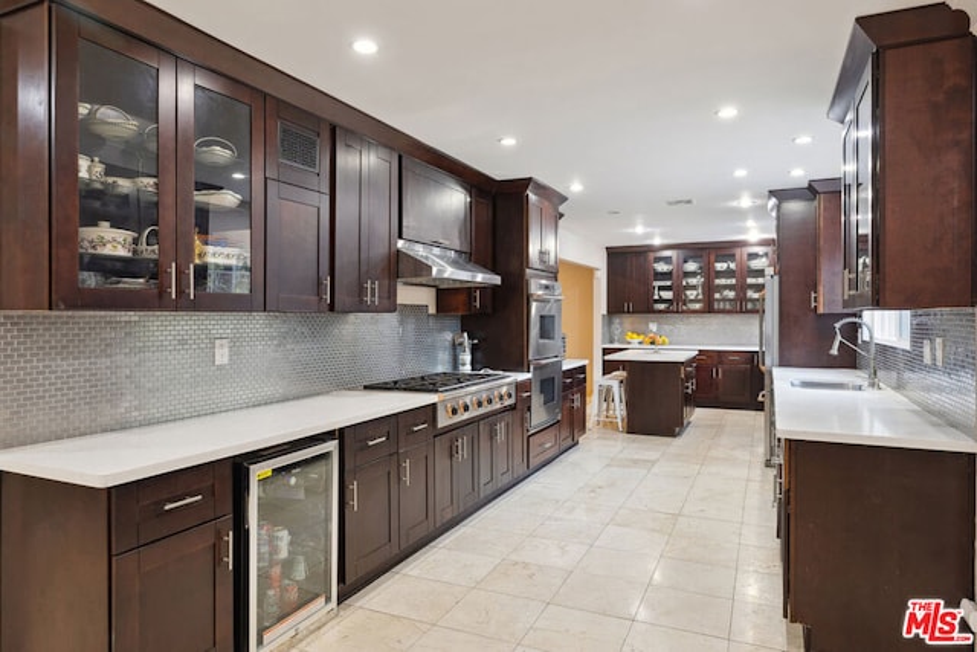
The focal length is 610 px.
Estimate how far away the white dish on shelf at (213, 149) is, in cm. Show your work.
Endpoints: (194, 151), (237, 151)
Actual size: about 18.1 cm
Apparent size = 237 - 194 = 43 px
Distance = focal length * actual size / apparent size = 610 * 18.1 / 43 = 256.8 cm
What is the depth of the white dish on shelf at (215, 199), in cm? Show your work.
Endpoints: (194, 194), (242, 201)
Actual size: about 20.6 cm
Apparent size = sqrt((242 - 194)^2 + (201 - 194)^2) = 49 px
Distance = focal length * actual size / apparent size = 610 * 20.6 / 49 = 256.4 cm
